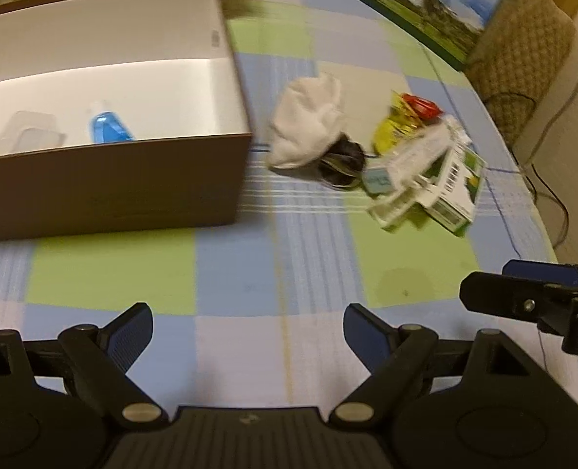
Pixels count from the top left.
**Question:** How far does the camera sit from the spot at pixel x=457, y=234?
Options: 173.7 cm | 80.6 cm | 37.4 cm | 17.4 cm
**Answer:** 37.4 cm

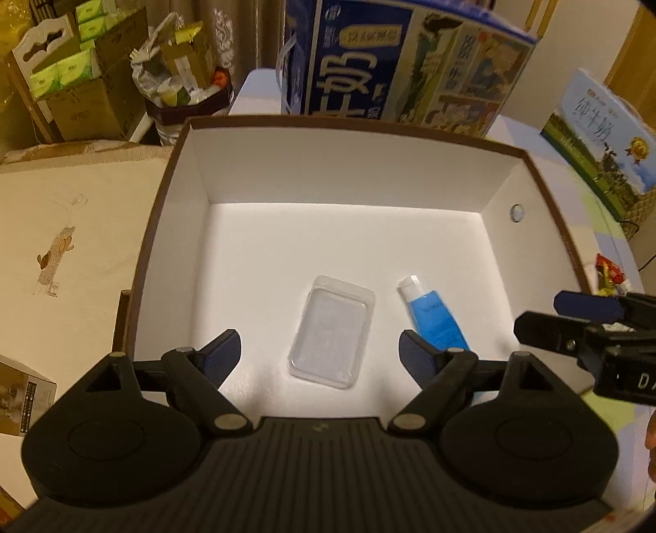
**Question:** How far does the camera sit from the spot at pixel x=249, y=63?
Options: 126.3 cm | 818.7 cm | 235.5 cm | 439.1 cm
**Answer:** 126.3 cm

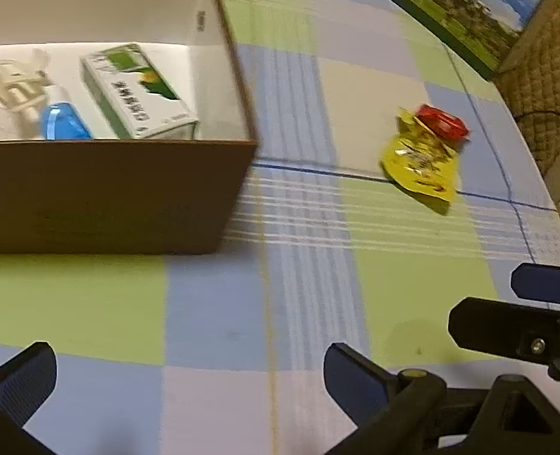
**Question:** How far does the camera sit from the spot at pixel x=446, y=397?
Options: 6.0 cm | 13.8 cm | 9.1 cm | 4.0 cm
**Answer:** 9.1 cm

